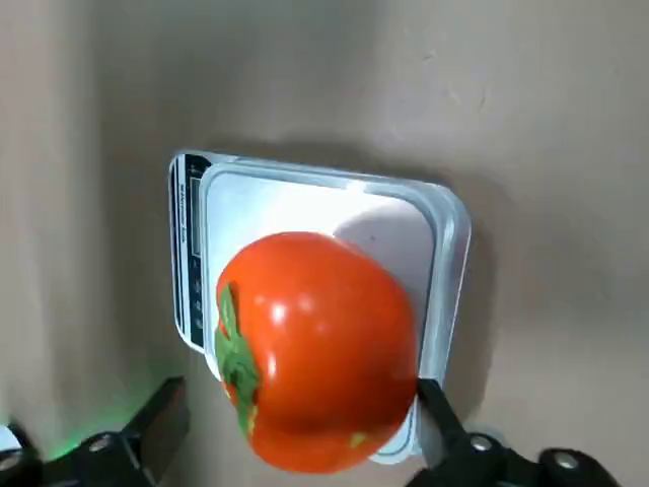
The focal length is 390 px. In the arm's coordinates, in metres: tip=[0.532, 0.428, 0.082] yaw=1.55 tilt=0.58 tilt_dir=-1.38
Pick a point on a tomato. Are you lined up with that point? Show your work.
Tomato: at (316, 350)
Spot straight below the gripper: (304, 382)
Offset right in the picture ≈ 0.018 m
Offset up in the picture ≈ 0.027 m
Picture right, in the arm's axes = (cos(yaw), sin(yaw)) = (cos(1.55), sin(1.55)) = (0.021, 1.000)
Picture up, in the arm's axes = (-sin(yaw), cos(yaw)) = (-1.000, 0.021)
Move = offset right × picture right + offset up × picture up = 0.018 × (0.021, 1.000) + 0.027 × (-1.000, 0.021) = (-0.027, 0.019) m
New position = tip + move = (0.532, 0.428) + (-0.027, 0.019) = (0.505, 0.447) m
Distance to move = √((-0.027)² + 0.019²) = 0.033 m
Lined up (within 0.02 m)? 0.033 ≥ 0.02, so no
